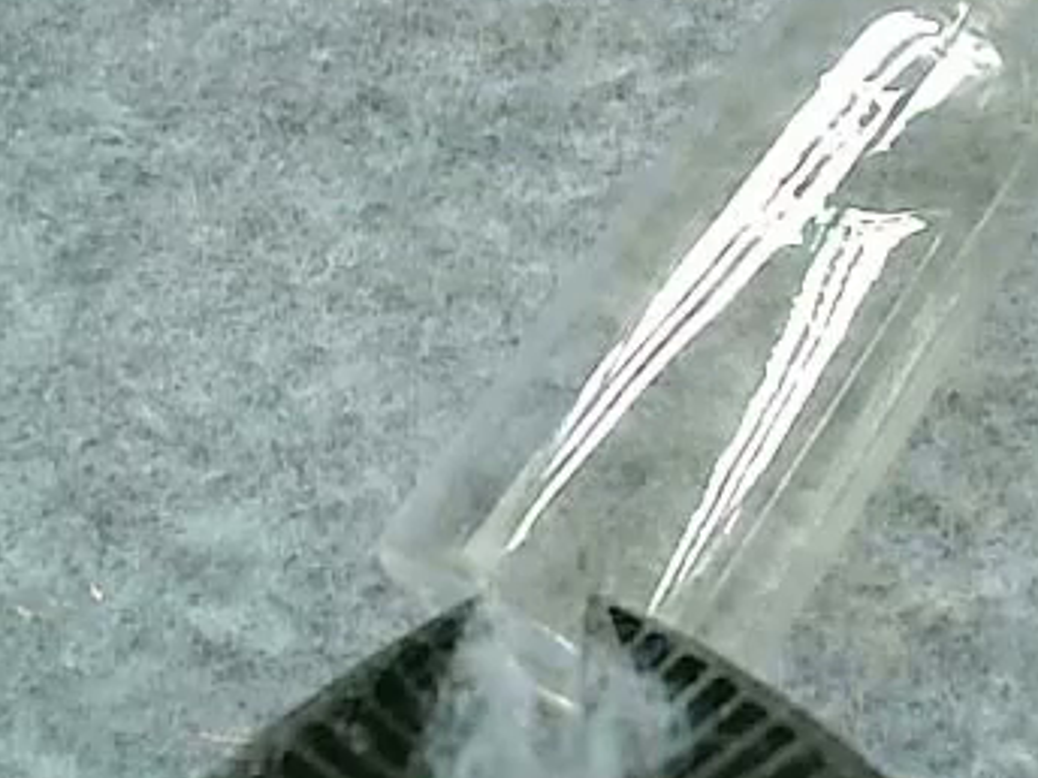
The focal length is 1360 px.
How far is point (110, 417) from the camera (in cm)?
18.3
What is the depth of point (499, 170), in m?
0.191
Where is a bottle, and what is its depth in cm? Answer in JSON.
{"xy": [677, 453], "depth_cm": 17.4}
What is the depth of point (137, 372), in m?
0.185
